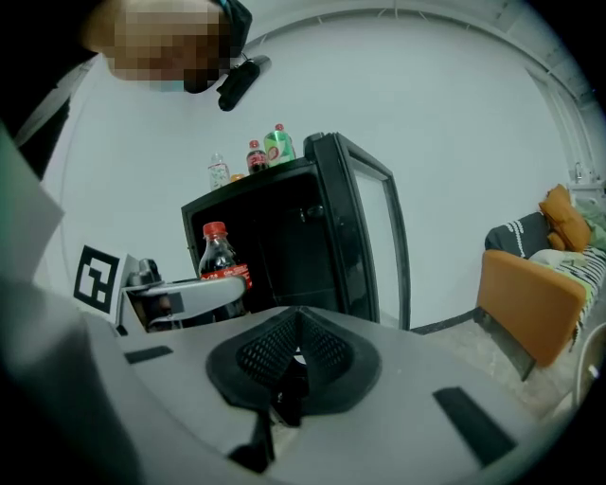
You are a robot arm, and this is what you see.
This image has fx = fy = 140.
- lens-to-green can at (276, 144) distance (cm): 29.1
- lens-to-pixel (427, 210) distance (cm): 63.0
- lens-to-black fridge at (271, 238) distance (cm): 58.8
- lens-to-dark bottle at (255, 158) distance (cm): 35.2
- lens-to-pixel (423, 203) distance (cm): 63.1
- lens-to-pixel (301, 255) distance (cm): 57.4
